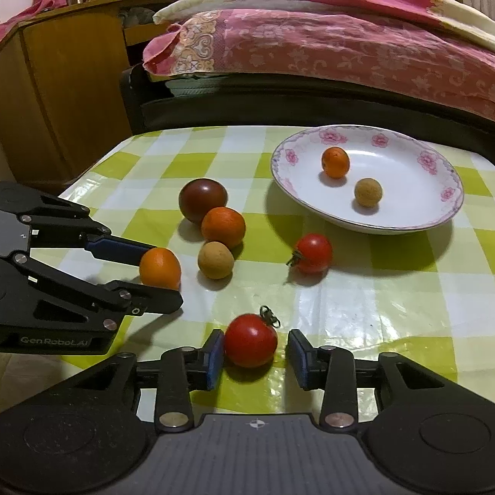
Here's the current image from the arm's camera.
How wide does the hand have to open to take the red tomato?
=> ~2.6cm
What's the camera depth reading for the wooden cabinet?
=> ~48.2cm
